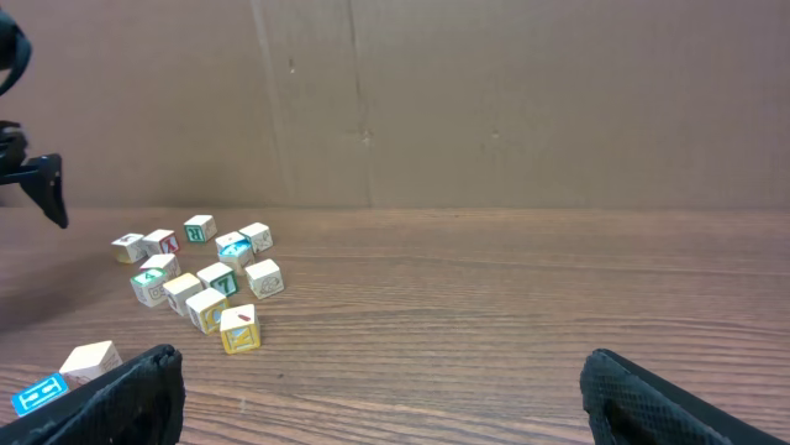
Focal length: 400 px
Measured directly from the gripper's fingertips, is the butterfly cube seen at (264, 277) at most 60 cm away? Write 1 for yes and 0 for no.
Answer: 1
So if the arm pushes the gripper 40 cm forward, do the fingertips end up past the yellow-faced cube seen at (240, 326) or not? Write 1 for yes and 0 for no.
Answer: 1
The yellow-faced cube seen at (240, 326) right or left of gripper?
Answer: Left.
